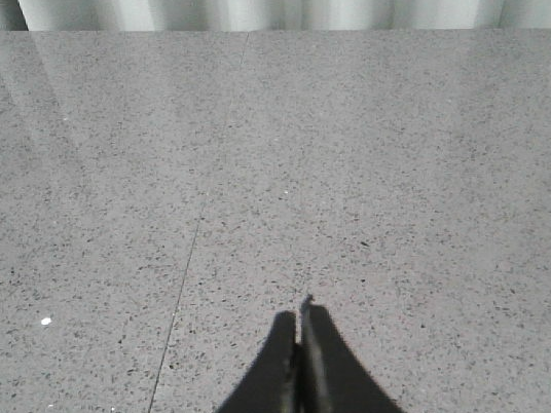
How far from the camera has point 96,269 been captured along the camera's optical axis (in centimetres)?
35.2

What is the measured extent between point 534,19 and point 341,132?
0.347 m

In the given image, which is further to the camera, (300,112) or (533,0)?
(533,0)

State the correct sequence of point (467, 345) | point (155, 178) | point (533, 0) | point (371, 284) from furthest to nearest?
point (533, 0)
point (155, 178)
point (371, 284)
point (467, 345)

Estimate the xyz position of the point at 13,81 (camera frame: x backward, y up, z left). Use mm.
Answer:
(-553, 133, 278)

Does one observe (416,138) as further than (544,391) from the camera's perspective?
Yes

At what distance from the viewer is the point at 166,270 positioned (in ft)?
1.142

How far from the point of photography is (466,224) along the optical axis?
36.8 centimetres

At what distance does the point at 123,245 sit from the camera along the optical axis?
1.207ft

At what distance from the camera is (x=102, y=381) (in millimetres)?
290

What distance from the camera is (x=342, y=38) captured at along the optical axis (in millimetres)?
604

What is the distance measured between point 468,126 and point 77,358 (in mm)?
369

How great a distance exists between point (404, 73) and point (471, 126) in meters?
0.113

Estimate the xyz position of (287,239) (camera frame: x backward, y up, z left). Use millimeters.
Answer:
(-364, -24, -9)

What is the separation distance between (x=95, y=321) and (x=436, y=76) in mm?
408

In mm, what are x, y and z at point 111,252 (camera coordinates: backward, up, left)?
(-363, -32, 116)

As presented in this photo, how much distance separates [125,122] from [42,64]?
17.1cm

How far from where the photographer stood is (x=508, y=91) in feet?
1.648

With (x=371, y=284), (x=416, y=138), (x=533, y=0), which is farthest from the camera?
(x=533, y=0)

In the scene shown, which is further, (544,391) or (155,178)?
(155,178)

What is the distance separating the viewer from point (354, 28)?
0.627 meters

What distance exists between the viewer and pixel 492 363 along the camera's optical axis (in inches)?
11.27

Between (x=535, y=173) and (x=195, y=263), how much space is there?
0.919 ft
